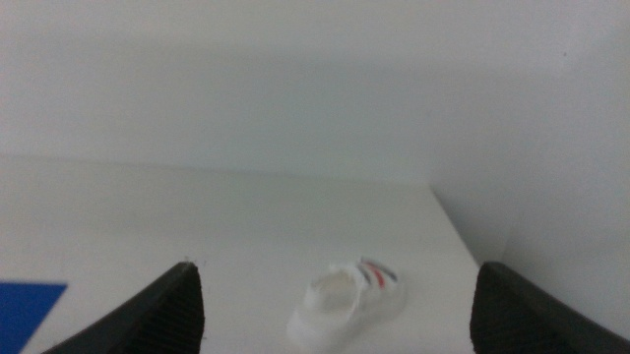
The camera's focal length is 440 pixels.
Q1. Range to the spot at pixel [547, 167]? In cm, please.
A1. approx. 64.6 cm

Q2. Is the distance from the camera to the spot at pixel [127, 148] smaller than the distance from the camera to the shoe seen at [346, 302]? (Y/N)
A2. N

Q3. Is the spot at pixel [428, 278] set back farther from the camera than the spot at pixel [514, 232]? (Y/N)
A3. N

Q4. Please compare the spot at pixel [386, 240] and the spot at pixel [427, 149] and say which is nearer to the camera.
A4. the spot at pixel [386, 240]

Q5. i need the depth for the spot at pixel [213, 301]
In cm, please.
A5. approx. 38.2 cm

